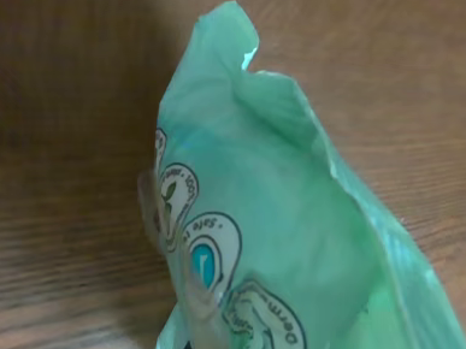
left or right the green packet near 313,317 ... right
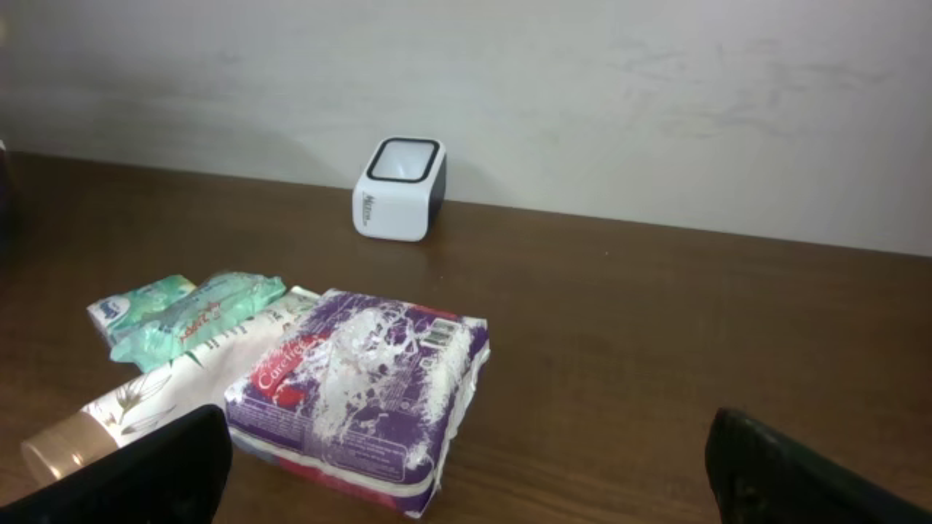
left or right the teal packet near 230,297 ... left
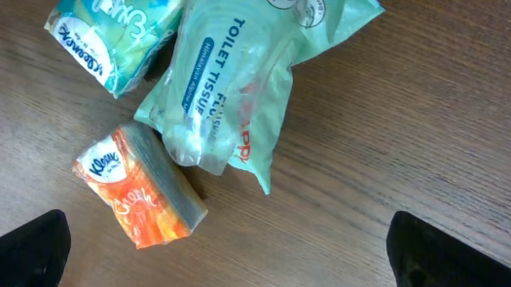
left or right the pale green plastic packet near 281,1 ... right
